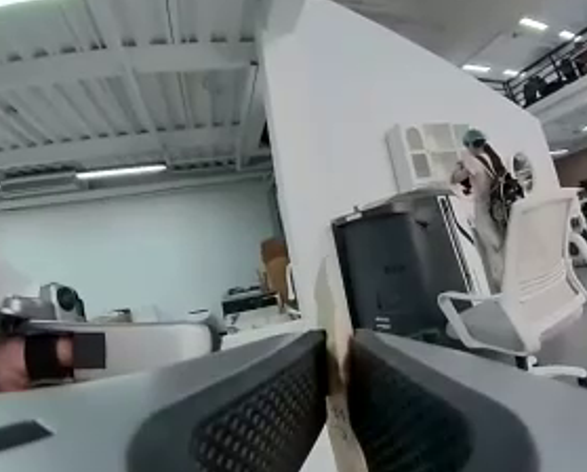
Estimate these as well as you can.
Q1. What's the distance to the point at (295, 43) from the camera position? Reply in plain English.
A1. 6.3 feet, roughly.

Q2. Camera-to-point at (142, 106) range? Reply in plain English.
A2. Somewhere near 9.3 feet.

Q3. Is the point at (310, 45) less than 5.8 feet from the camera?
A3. No

